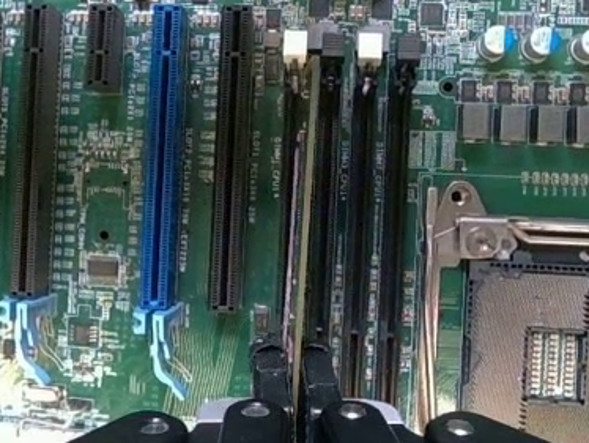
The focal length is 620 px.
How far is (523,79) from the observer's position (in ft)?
0.607

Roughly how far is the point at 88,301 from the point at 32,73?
2.85 inches

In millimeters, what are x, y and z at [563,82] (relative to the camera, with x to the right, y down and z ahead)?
(78, -41, 185)

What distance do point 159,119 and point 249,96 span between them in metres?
0.028

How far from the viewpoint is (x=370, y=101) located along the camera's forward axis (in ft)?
0.599

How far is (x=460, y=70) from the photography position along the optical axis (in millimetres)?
185

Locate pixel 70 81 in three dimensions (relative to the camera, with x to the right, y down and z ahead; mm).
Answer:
(-71, -44, 188)

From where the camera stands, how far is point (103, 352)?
0.627ft

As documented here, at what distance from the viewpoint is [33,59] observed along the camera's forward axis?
0.179 meters

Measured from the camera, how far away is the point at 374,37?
16.7cm

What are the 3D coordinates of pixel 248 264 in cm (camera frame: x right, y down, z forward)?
(-1.4, 1.3, 18.9)

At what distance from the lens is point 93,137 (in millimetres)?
189

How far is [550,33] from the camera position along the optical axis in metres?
0.177

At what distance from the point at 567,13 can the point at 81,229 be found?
0.524ft

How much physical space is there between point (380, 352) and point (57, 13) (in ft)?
0.466

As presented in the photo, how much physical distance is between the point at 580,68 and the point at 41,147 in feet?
0.532

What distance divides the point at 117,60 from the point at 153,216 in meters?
0.049

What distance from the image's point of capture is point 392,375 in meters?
0.185
